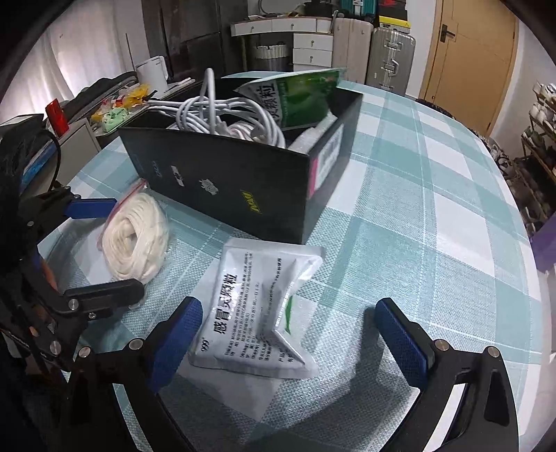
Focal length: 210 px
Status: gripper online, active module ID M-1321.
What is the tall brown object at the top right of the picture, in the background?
A wooden door
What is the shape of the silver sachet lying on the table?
The silver sachet is roughly rectangular.
The surface at (x=366, y=270): less than 20 centimeters from camera? (yes/no)
yes
Say the depth of the spot at (x=434, y=216). I need it in centimeters. Roughly is fine. Just the number.
16
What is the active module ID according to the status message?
M-1321
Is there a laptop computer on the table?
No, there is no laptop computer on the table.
The green sachet at (x=302, y=97): less than 20 centimeters from camera? (yes/no)
yes
